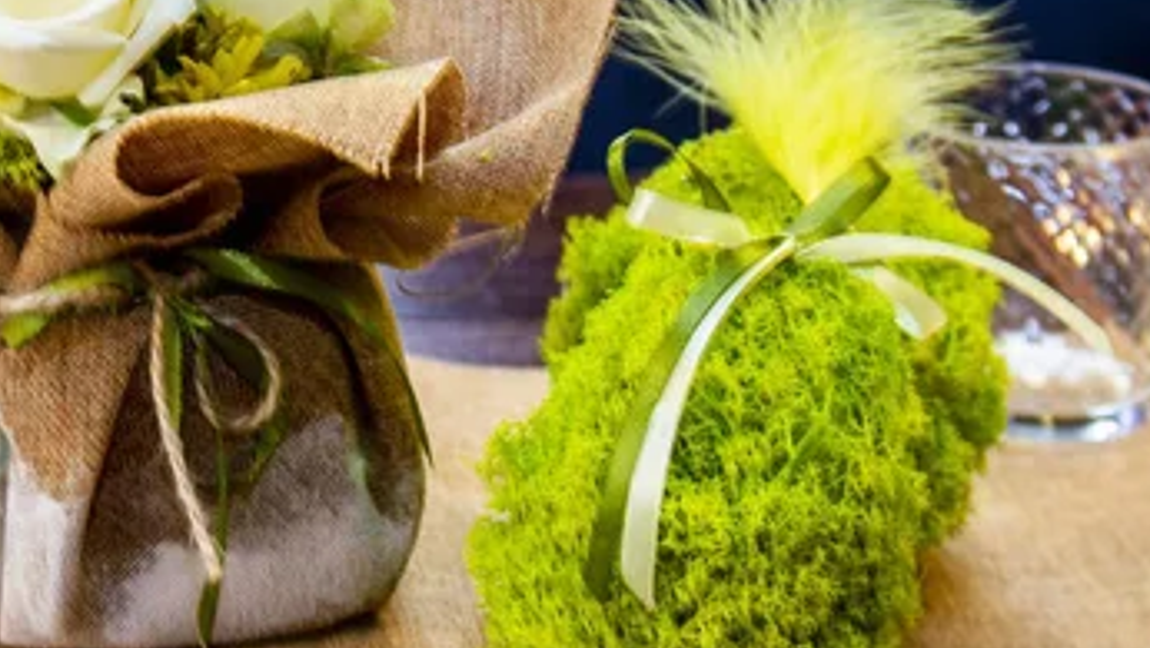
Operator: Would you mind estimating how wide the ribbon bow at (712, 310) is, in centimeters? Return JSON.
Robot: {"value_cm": 12.0}
